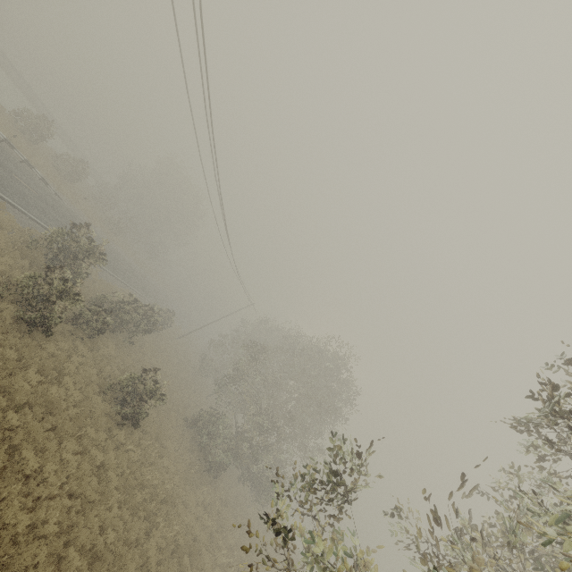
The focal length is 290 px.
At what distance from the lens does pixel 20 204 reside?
18.1m

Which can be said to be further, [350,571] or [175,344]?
[175,344]

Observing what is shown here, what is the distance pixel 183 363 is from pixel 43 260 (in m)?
22.2

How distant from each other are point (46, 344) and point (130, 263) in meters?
31.0

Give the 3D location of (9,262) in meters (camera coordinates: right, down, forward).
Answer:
(-12.80, -1.10, 13.23)

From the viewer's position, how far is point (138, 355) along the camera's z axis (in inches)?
874

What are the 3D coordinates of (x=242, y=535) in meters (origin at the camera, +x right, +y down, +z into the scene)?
(-3.10, 17.84, 20.42)

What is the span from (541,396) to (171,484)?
16.9 m

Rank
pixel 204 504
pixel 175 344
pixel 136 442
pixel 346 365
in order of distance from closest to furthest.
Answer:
pixel 136 442, pixel 204 504, pixel 346 365, pixel 175 344

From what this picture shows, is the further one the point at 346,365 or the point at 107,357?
the point at 346,365

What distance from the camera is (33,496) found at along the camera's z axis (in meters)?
8.28

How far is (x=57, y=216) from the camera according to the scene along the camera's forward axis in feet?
75.5

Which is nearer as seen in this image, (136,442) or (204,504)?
(136,442)

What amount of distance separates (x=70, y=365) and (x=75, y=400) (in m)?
1.61

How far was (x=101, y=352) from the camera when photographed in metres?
16.8

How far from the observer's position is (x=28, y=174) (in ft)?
73.6

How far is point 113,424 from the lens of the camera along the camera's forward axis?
13469mm

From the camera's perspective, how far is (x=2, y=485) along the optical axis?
24.6 feet

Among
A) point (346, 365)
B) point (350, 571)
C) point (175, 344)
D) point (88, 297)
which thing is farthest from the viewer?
point (175, 344)
